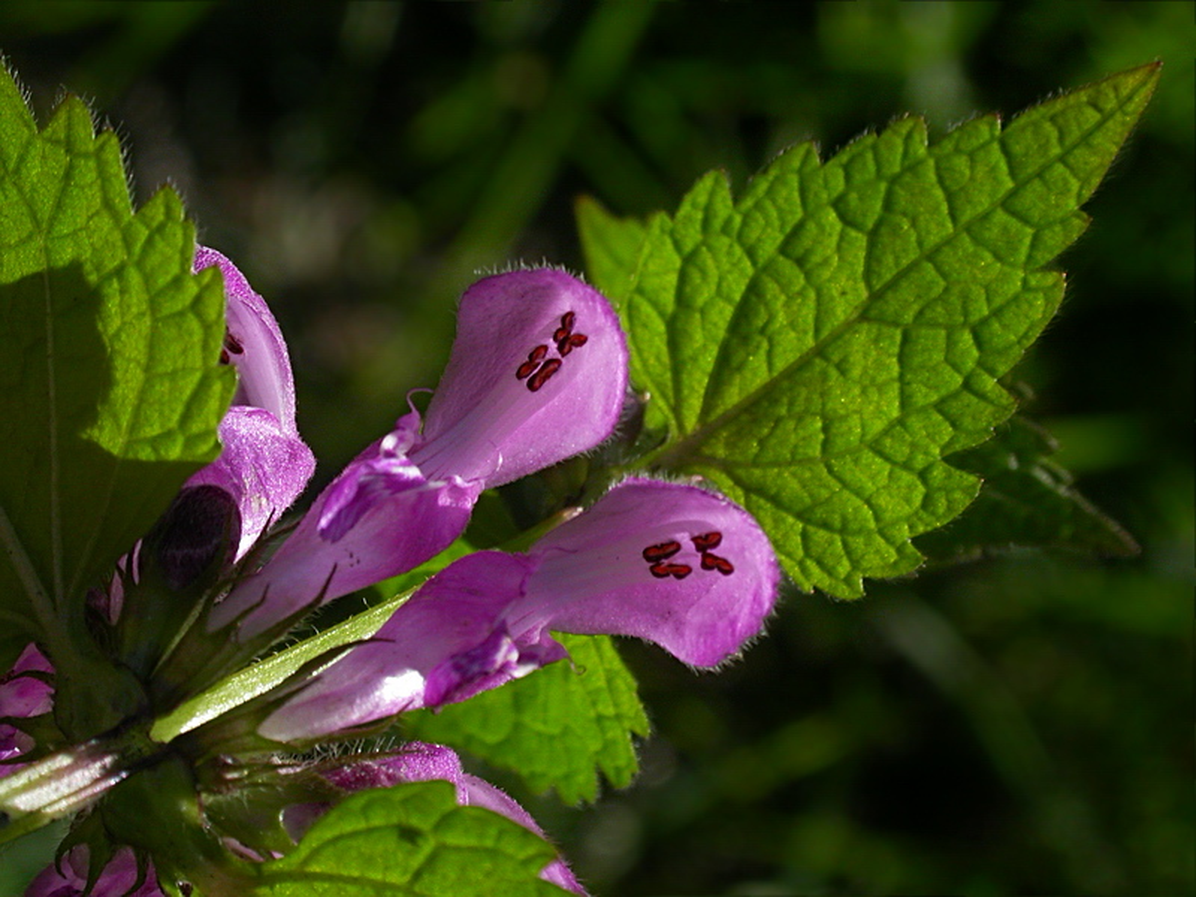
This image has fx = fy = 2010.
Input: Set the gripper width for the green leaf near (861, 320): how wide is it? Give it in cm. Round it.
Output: 2cm
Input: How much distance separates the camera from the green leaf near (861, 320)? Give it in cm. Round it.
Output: 10cm
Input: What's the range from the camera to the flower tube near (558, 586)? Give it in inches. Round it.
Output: 4in
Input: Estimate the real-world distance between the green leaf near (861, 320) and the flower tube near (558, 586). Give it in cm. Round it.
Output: 2cm
